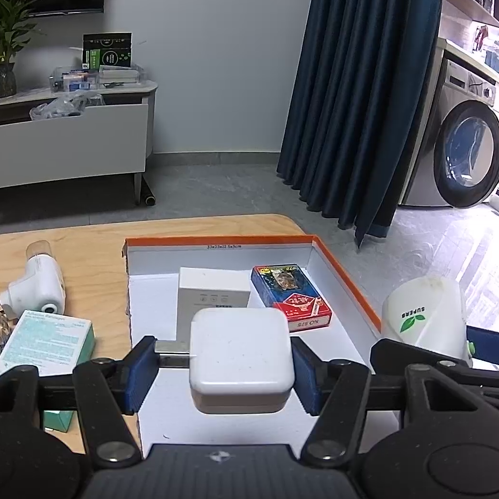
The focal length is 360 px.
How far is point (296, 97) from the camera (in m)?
1.28
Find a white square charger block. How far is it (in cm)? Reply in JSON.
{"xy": [241, 360], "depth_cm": 12.4}
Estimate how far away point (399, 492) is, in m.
0.04
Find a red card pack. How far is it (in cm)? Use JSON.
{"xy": [291, 297], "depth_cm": 32.3}
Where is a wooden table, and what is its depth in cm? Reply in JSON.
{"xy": [90, 242], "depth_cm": 39.1}
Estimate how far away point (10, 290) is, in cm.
26.3
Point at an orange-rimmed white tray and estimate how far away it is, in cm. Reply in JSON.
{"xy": [344, 283], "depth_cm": 31.4}
